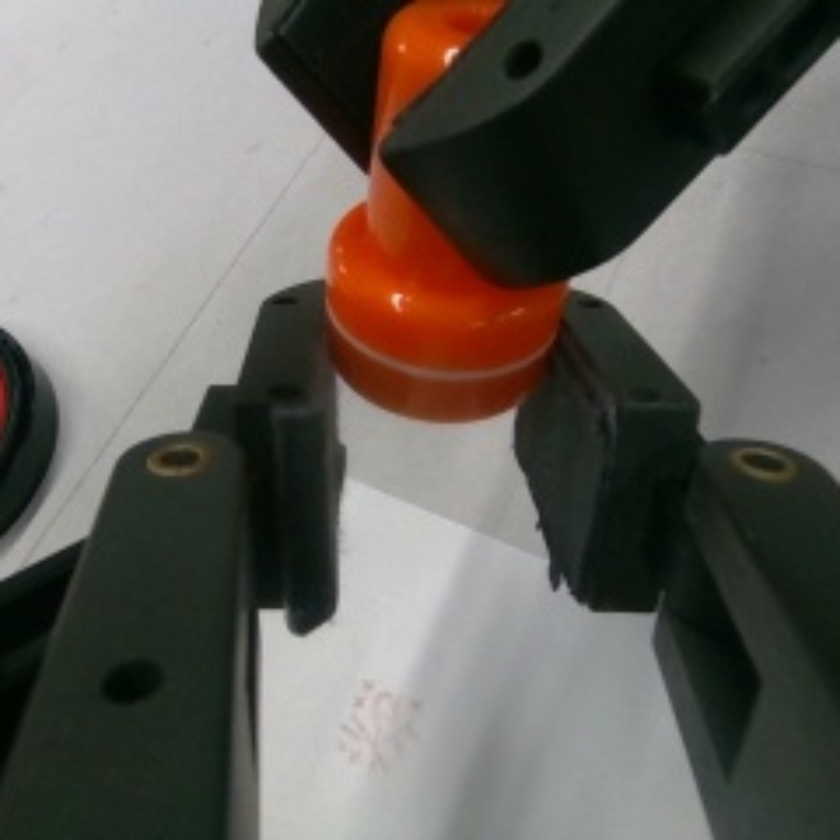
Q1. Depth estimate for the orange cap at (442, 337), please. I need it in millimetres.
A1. about 83 mm

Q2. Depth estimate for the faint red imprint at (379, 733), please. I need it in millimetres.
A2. about 138 mm

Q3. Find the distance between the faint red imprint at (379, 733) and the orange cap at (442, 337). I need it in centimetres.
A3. about 8.6 cm

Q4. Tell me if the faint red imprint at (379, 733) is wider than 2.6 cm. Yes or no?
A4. no

